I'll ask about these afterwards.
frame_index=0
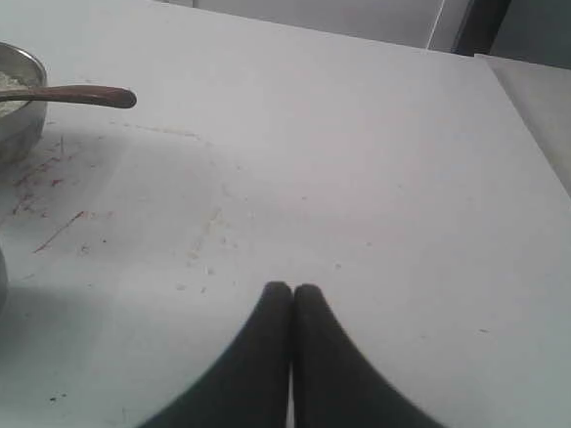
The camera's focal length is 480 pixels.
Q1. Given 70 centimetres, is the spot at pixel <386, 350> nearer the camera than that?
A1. yes

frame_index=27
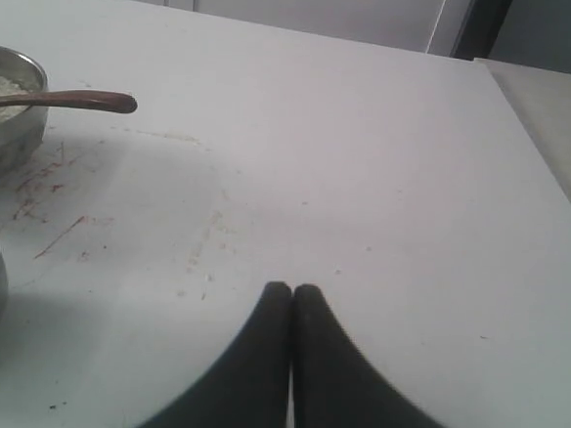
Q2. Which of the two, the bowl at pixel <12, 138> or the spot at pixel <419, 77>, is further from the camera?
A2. the spot at pixel <419, 77>

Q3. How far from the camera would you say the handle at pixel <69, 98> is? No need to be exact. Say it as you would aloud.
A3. thirty-one centimetres

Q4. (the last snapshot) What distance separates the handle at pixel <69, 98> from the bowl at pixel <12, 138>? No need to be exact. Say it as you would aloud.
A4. five centimetres

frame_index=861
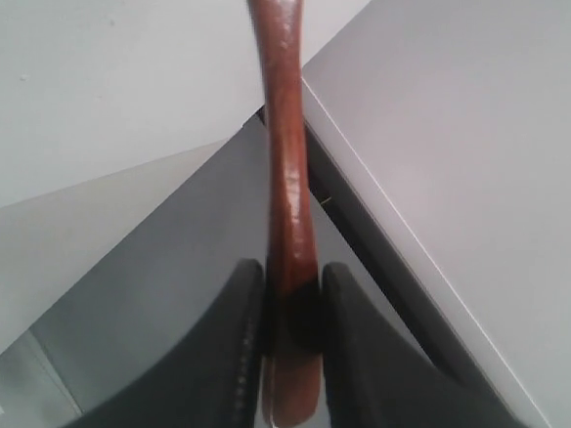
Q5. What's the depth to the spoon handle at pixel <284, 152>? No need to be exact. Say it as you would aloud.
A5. eleven centimetres

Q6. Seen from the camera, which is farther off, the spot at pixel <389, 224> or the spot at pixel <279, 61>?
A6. the spot at pixel <389, 224>

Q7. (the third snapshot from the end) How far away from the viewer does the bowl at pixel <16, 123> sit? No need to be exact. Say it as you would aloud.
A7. thirty-two centimetres

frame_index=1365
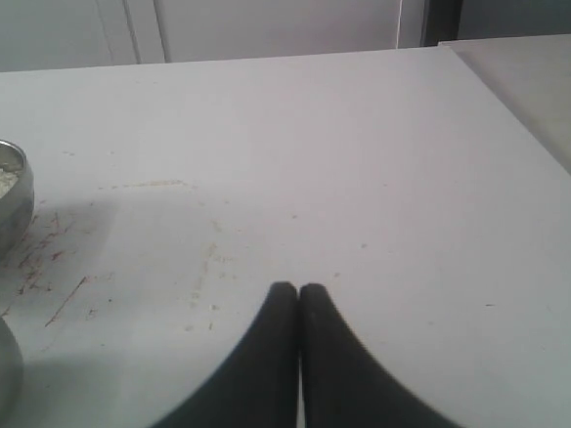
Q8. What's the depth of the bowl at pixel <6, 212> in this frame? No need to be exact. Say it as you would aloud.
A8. thirty-four centimetres

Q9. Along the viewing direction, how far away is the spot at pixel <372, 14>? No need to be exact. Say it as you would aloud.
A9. ninety-two centimetres

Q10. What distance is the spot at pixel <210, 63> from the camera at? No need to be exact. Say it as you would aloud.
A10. sixty-nine centimetres

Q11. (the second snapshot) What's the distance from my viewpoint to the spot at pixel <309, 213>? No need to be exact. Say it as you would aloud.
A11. forty centimetres

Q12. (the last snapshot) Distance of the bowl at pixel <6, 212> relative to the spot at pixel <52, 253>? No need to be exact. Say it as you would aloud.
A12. five centimetres

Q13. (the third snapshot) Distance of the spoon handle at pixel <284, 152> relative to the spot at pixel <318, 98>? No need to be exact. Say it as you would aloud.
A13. eighty-six centimetres

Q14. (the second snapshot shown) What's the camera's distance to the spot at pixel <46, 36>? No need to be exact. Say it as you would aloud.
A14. fifty-six centimetres

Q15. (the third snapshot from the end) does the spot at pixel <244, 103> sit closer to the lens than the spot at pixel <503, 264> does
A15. no

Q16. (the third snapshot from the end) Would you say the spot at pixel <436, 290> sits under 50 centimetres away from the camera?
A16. yes

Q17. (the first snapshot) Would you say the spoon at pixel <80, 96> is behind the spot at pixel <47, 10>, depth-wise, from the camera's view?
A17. no

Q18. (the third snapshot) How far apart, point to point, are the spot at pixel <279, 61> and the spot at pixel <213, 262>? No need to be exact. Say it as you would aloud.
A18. ninety-seven centimetres

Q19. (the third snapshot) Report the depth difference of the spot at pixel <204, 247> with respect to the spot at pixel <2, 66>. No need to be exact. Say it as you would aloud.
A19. seventy-seven centimetres

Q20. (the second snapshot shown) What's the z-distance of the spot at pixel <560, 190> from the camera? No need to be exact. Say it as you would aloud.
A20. forty-eight centimetres

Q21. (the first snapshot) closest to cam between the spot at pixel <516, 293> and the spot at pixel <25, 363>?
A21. the spot at pixel <25, 363>

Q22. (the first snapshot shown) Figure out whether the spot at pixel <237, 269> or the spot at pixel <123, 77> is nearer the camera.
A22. the spot at pixel <237, 269>

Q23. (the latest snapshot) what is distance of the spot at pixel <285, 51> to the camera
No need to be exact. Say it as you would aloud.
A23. ninety-five centimetres

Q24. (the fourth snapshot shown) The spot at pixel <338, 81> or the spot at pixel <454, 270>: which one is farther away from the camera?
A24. the spot at pixel <338, 81>

